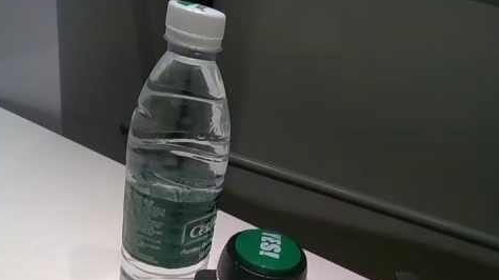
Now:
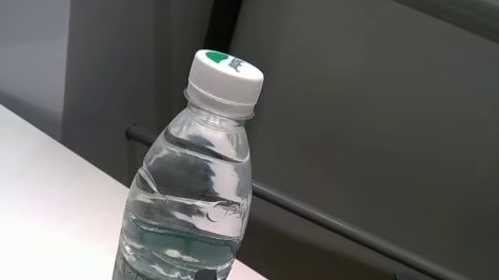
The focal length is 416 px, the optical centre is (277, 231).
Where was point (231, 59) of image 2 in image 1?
[197, 5]
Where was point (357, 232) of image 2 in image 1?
[346, 192]
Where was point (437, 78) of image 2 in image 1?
[404, 39]
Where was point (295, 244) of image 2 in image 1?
[292, 218]
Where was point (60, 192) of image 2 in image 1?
[67, 174]
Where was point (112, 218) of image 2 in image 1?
[116, 191]
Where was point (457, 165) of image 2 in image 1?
[434, 120]
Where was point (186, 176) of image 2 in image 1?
[173, 104]
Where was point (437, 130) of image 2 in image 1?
[410, 88]
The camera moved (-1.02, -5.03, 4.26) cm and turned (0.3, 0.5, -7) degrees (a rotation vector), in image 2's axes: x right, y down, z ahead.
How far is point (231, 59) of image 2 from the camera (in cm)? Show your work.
Match in image 1: (197, 5)
Lens distortion: small
With the camera's turn undone = (197, 5) rotated by (-0.3, -0.5, 7) degrees = (221, -1)
Parallax in y = -1 - 59 = -60 px
Pixels from centre = -1 - 231 = -232 px
Depth = (focal length * move down - pixels from centre * move ahead) / parallax = (416 * (-5.03) - (-232) * 4.26) / (-60) = (-2092.48 - (-988.32)) / (-60) = -1104.16 / (-60) = 18.4 cm
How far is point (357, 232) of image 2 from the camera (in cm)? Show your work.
Match in image 1: (346, 192)
Lens distortion: small
With the camera's turn undone = (346, 192) rotated by (-0.3, -0.5, 7) degrees = (346, 203)
Parallax in y = 203 - 232 = -29 px
Pixels from centre = 203 - 231 = -28 px
Depth = (focal length * move down - pixels from centre * move ahead) / parallax = (416 * (-5.03) - (-28) * 4.26) / (-29) = (-2092.48 - (-119.28)) / (-29) = -1973.2 / (-29) = 68.0 cm
